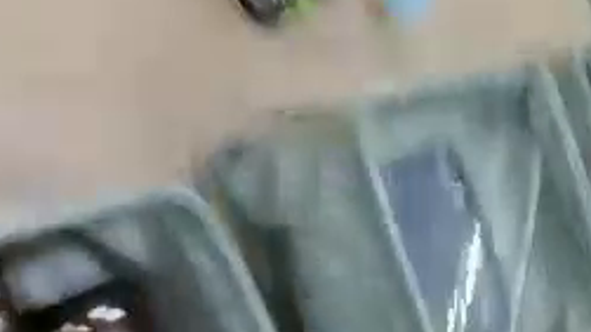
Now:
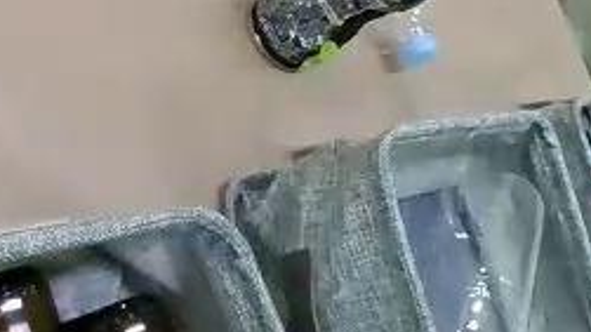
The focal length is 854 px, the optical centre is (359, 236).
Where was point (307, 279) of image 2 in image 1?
[288, 252]
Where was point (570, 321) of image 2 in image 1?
[573, 278]
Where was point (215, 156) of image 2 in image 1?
[190, 118]
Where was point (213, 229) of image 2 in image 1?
[187, 209]
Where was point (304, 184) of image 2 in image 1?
[283, 156]
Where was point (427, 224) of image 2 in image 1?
[419, 182]
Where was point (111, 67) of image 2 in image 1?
[86, 37]
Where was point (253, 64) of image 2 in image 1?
[228, 19]
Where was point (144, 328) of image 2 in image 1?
[122, 314]
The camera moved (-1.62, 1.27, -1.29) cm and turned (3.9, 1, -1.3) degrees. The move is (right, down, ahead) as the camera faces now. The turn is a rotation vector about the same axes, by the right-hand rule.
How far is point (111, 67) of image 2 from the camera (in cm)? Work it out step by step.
Match in image 1: (86, 37)
Lens distortion: too large to triangulate
Depth ≈ 45.4 cm
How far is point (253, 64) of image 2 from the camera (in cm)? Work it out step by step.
Match in image 1: (228, 19)
Lens distortion: too large to triangulate
Depth ≈ 55.3 cm
